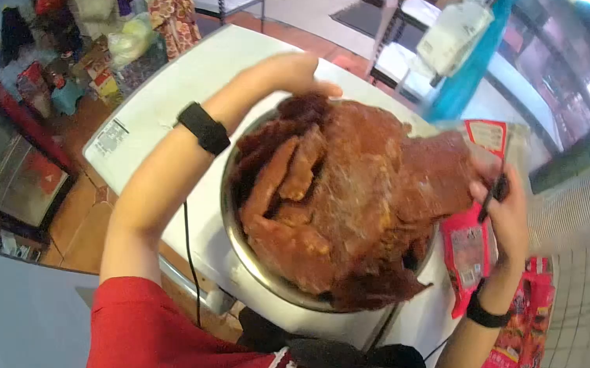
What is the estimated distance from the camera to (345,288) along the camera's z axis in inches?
11.68

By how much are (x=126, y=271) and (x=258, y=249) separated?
17.5 cm

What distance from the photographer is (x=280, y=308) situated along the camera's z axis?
40.2 centimetres

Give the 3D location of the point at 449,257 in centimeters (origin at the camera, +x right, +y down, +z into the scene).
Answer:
(35.8, 16.2, 45.4)

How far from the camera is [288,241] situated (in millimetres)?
264

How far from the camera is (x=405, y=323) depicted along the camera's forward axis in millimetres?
406

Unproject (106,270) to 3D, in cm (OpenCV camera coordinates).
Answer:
(-17.6, 7.6, 16.2)

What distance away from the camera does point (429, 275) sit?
458mm

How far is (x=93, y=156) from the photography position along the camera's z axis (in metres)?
0.475

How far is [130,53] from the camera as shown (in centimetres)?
115.3

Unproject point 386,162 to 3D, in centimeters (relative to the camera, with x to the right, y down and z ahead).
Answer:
(10.3, -2.5, 26.0)

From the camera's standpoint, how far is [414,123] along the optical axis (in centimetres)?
65.5

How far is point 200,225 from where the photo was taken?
430 millimetres

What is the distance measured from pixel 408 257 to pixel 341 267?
123 millimetres
